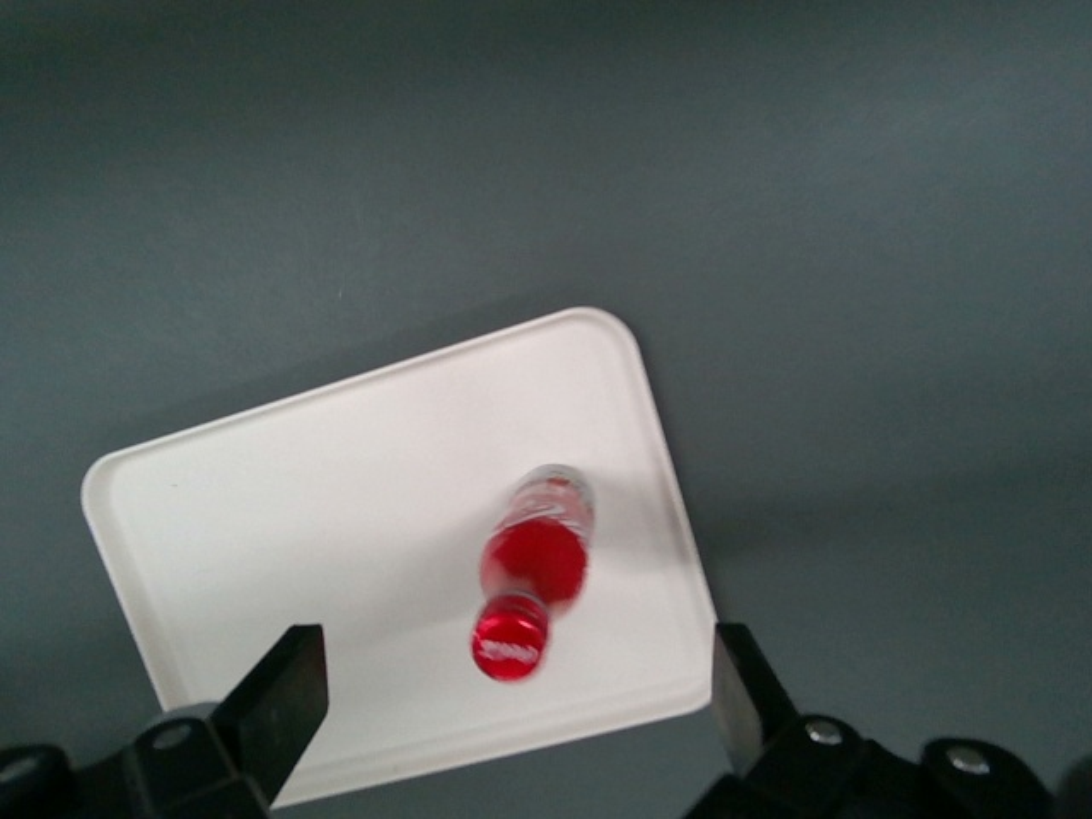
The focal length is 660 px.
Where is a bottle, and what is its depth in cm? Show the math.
Location: (533, 570)
Edge pixels: (482, 564), (583, 581)
Size in the image = sqrt((583 - 482)^2 + (581 - 564)^2) = 102 px
Real size ≈ 4.4 cm
Distance from the camera = focal length * real size / size in the image = 660 * 4.4 / 102 = 28.5 cm
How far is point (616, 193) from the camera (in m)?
0.379
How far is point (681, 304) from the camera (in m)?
0.386
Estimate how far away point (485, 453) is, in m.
0.400
